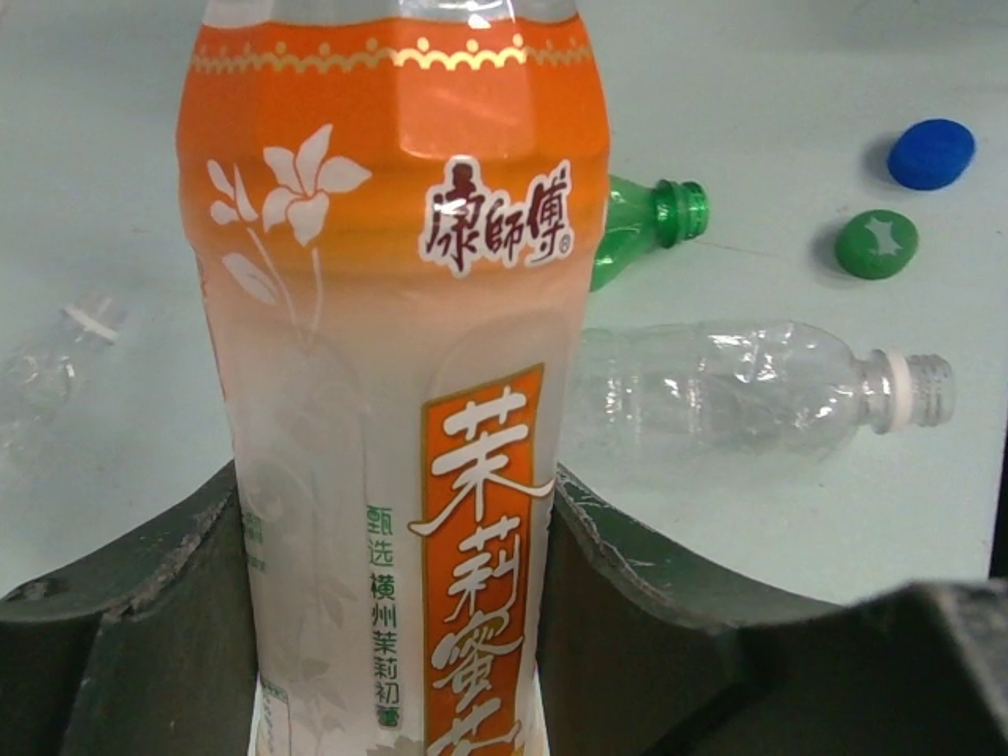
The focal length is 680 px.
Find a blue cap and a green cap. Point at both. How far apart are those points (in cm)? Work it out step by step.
Blue cap: pixel (931, 153), depth: about 30.0 cm
Green cap: pixel (879, 237), depth: about 29.4 cm
Offset in the image plane: about 4.8 cm
Depth offset = 30.0 - 29.4 = 0.6 cm
Straight-line distance = sqrt(offset in the image plane^2 + depth offset^2) = sqrt(4.8^2 + 0.6^2) = 4.8 cm
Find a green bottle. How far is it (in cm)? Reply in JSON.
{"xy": [657, 216], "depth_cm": 31.5}
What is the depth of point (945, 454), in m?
0.273
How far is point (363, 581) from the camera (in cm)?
9.6
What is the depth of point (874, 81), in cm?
32.9
